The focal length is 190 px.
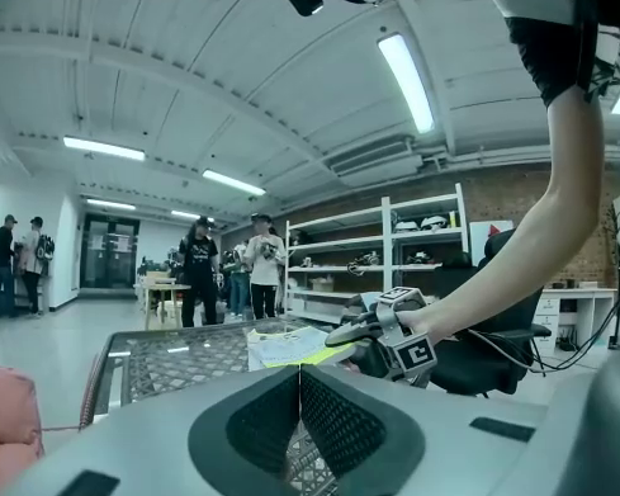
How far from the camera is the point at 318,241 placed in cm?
413.0

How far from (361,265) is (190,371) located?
9.198ft

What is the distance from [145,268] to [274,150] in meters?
3.26

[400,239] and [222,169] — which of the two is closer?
[400,239]

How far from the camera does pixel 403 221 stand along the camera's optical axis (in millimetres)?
3034

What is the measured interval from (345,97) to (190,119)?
6.662ft

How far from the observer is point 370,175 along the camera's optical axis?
3.25m

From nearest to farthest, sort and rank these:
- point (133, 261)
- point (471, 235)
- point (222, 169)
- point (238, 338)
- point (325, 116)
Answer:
1. point (238, 338)
2. point (471, 235)
3. point (325, 116)
4. point (222, 169)
5. point (133, 261)

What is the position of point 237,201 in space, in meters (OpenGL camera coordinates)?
(-1.880, 1.259, -4.825)

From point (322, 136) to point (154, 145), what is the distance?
2712 millimetres

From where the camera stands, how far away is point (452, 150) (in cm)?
233.5

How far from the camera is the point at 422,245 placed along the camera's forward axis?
9.197 ft

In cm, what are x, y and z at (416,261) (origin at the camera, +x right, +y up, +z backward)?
(144.5, -16.7, -242.9)

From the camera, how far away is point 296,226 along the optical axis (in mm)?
3764

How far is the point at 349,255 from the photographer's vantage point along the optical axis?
11.693ft

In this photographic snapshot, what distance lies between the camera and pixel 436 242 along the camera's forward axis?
2.67 m

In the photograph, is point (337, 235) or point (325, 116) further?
point (337, 235)

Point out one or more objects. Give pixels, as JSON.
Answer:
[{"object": "book", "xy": [292, 346]}]
